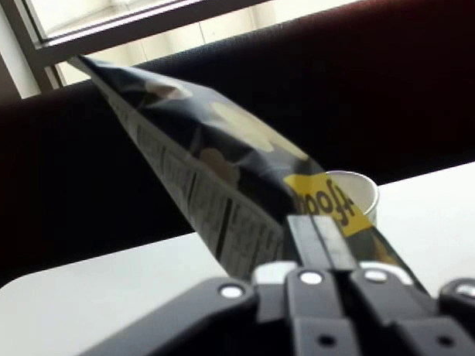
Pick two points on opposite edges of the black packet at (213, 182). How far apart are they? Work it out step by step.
Actual size ≈ 4.4 cm
Opposite edges: (179, 209), (278, 133)
Size in pixels = √((278 − 179)² + (209 − 133)²) = 125 px
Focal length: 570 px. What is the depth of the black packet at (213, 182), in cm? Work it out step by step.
Depth = focal length × actual size / size in pixels = 570 × 4.4 / 125 = 20.1 cm
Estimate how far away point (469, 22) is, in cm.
100.5
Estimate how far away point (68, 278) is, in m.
0.679
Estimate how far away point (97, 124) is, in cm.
111.2
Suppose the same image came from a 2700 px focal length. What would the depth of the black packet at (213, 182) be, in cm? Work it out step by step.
Depth = focal length × actual size / size in pixels = 2700 × 4.4 / 125 = 95.0 cm
